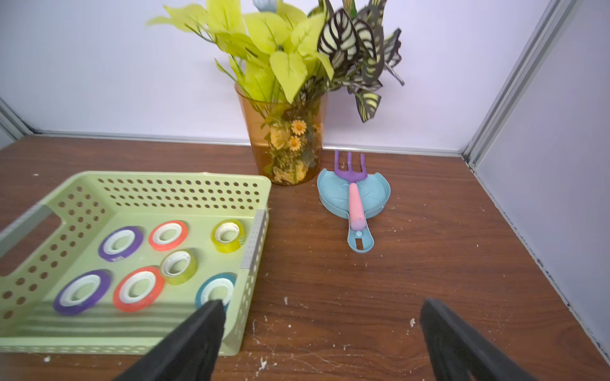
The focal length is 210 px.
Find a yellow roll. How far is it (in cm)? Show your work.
Location: (229, 228)
Edge pixels: (221, 221), (236, 250)
Size in the image = √((236 − 221)² + (250 − 221)²) = 33 px
True size ≈ 5.2 cm
Distance = focal length × true size ÷ size in the image = 210 × 5.2 ÷ 33 = 33.1 cm
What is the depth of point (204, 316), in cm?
8.0
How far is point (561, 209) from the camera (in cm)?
36.7
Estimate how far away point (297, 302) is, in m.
0.295
